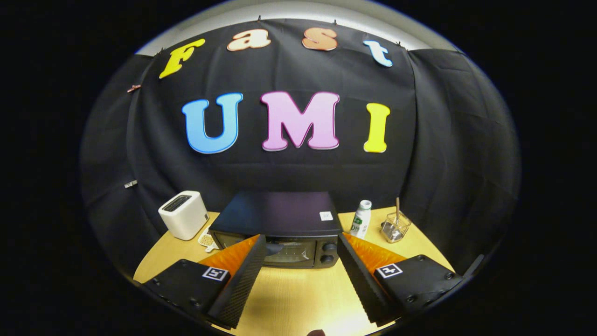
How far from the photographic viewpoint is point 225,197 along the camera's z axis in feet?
2.577

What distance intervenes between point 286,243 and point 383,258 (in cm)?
25.2

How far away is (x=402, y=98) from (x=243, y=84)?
38.08 inches

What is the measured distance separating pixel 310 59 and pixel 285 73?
0.176m

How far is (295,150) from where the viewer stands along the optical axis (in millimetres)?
755

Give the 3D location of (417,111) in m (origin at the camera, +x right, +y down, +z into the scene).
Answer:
(0.800, -0.500, 0.746)

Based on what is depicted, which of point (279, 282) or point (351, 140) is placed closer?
point (279, 282)

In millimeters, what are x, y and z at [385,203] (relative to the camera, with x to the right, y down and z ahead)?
(591, 239, 965)

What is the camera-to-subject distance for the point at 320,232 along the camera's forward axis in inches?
11.73

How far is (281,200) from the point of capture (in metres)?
0.430

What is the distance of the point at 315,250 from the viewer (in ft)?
1.024

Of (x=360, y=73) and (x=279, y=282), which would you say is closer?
(x=279, y=282)

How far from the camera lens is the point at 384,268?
0.065 metres

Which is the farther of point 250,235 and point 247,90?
point 247,90

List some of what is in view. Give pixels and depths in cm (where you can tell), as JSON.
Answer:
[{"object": "black toaster oven", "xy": [280, 223], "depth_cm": 32.5}, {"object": "green label", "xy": [361, 218], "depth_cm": 43.6}, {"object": "wooden table", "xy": [298, 294]}, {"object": "wooden stick", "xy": [397, 208]}, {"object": "white pop-up toaster", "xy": [183, 214], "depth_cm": 42.1}]

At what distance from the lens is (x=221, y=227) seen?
292mm

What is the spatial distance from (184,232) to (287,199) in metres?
0.436

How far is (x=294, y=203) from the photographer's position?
1.358 feet
